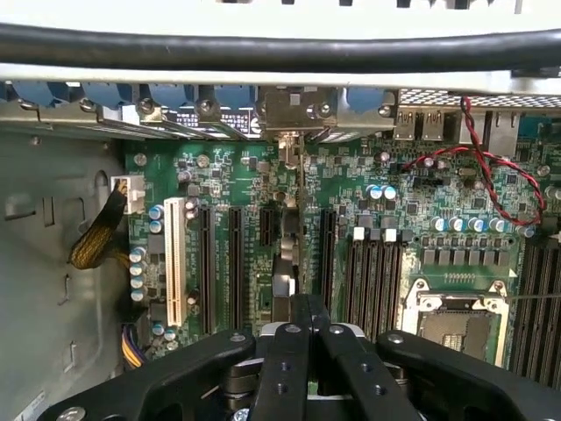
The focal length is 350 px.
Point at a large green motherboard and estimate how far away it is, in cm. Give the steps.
Location: (238, 186)
Opposite edges: (130, 243), (523, 255)
Apparent size = sqrt((523 - 130)**2 + (255 - 243)**2) = 393 px
Physical size ~ 27.3 cm
Distance = focal length * physical size / apparent size = 350 * 27.3 / 393 = 24.3 cm
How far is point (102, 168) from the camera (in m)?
0.213
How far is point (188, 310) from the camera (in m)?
0.240
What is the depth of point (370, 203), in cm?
23.3
